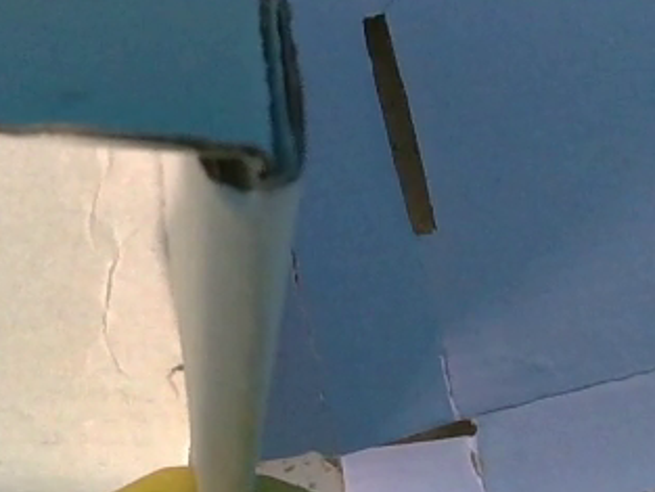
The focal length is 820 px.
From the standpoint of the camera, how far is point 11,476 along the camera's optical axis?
14.6 centimetres

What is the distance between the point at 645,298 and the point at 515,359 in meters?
0.038

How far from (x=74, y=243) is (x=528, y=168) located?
0.104 metres

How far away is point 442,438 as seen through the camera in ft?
0.588

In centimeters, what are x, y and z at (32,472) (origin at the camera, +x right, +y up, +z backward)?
(-5.5, -4.2, -14.7)

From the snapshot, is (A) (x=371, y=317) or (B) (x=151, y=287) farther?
(A) (x=371, y=317)

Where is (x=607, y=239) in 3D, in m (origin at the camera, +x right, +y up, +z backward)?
(0.064, 0.002, -0.199)

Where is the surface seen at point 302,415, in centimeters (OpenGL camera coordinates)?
(-0.5, -3.3, -16.4)

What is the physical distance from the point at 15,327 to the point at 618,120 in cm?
14.6

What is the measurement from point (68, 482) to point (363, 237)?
76mm

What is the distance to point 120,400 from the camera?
0.496 feet

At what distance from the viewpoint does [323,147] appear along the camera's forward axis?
174mm

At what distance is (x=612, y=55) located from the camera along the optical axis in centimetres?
20.6

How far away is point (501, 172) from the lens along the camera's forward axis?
0.190m

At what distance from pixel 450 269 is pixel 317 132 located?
0.136 ft

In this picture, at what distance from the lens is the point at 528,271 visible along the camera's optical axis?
0.190 m

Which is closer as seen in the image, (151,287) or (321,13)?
(151,287)

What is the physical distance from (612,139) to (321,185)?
76 mm

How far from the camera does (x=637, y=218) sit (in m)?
0.203

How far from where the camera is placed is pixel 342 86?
178 millimetres
